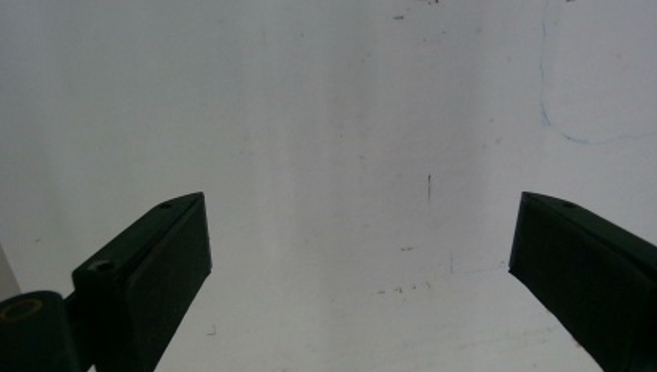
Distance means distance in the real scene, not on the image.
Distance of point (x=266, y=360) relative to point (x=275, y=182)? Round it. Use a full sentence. A straight line from point (x=275, y=182) to point (x=266, y=360) would be 12 cm long.
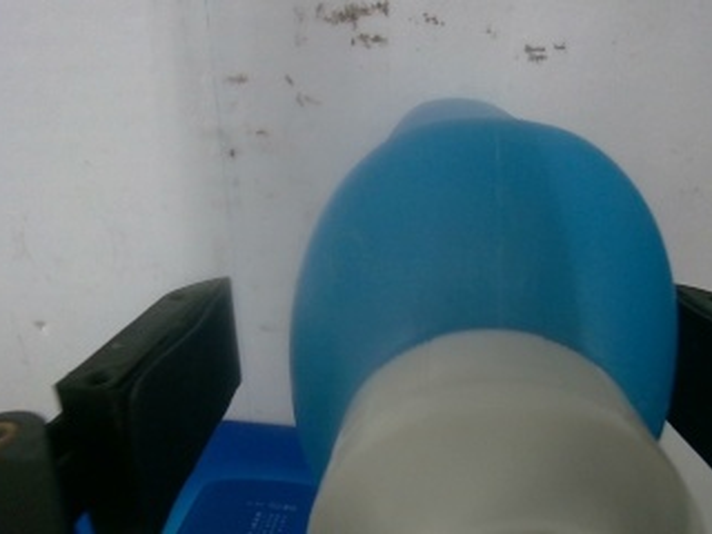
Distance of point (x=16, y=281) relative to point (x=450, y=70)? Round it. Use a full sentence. A straight line from point (x=450, y=70) to point (x=16, y=281) would be 25 cm long.
